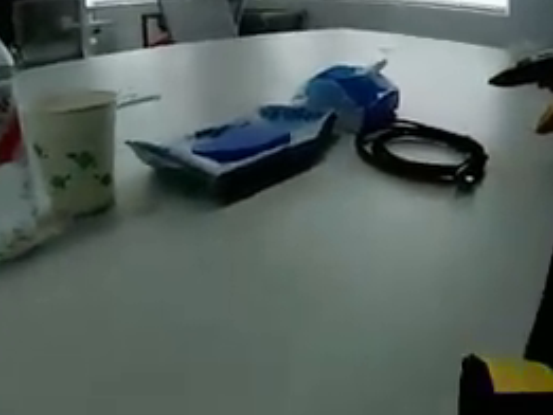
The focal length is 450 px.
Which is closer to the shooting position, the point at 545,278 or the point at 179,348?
the point at 179,348

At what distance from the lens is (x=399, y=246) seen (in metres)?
0.29

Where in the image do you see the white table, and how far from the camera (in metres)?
(244, 358), 0.201 metres

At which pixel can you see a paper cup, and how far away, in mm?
(73, 151), 285 mm

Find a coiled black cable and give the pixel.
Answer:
(420,151)

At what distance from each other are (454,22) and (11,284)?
2.49 m

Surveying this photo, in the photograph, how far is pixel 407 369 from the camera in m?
0.20

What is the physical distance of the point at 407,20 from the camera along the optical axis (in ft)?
7.72

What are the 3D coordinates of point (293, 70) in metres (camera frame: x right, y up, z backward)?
(0.037, 0.273, -0.874)

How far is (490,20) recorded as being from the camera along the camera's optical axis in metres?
2.04

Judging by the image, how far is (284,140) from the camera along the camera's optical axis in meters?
0.43

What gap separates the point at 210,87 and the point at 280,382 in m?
0.60

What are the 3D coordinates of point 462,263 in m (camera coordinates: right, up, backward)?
(0.121, -0.038, -0.271)

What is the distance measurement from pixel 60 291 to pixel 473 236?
27.4 cm

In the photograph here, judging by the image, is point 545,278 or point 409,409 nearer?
point 409,409

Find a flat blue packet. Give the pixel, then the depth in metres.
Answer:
[234,147], 0.400 metres

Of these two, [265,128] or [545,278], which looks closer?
[545,278]

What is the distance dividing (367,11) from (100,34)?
83.03 inches

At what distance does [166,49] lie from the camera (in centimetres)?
118.9

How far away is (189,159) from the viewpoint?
1.131ft

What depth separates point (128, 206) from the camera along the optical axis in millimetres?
332

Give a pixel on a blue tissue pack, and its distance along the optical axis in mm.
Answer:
(350, 92), 516 mm
